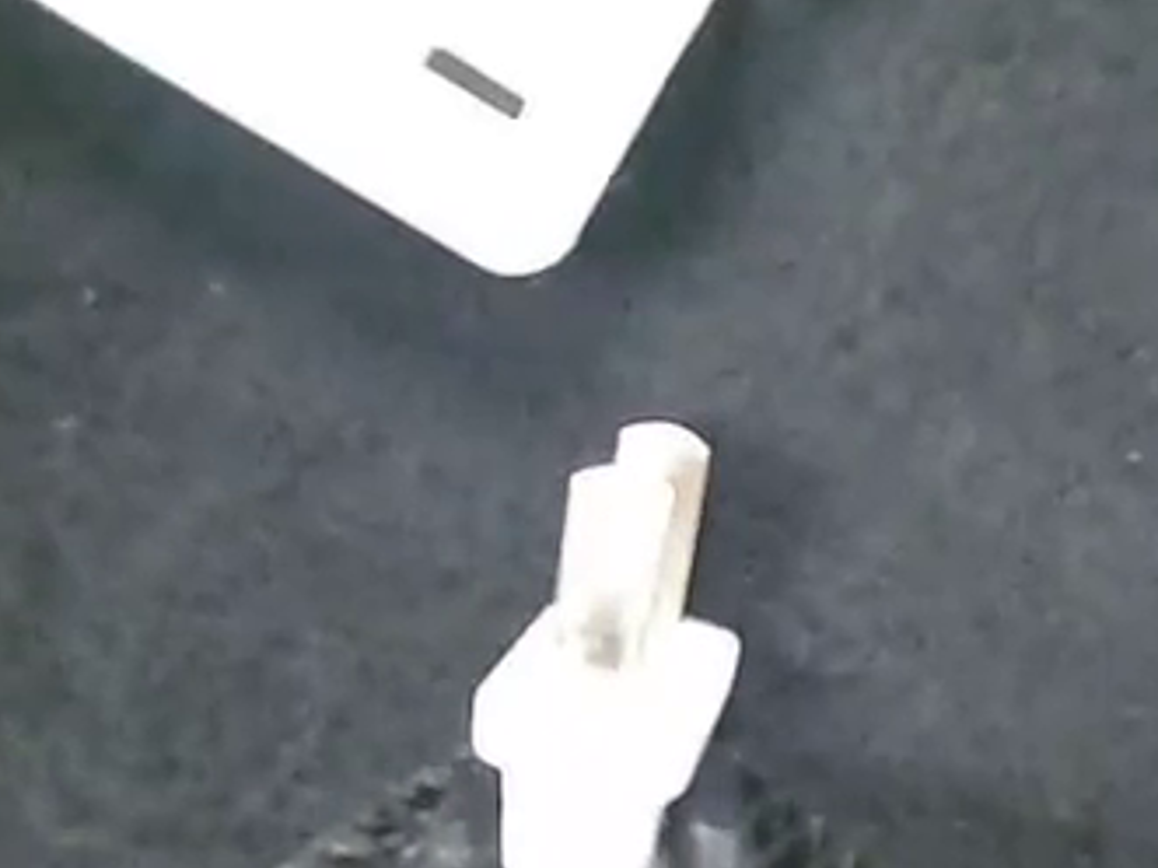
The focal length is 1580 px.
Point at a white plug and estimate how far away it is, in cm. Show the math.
Location: (599, 712)
Endpoints: (472, 748), (672, 801)
Apparent size = √((672 − 472)² + (801 − 748)²) = 207 px
Actual size ≈ 1.5 cm
Distance from the camera = focal length × actual size / apparent size = 1580 × 1.5 / 207 = 11.4 cm
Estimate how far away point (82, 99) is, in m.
0.11
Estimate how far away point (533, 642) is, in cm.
11.4
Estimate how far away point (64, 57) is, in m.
0.11
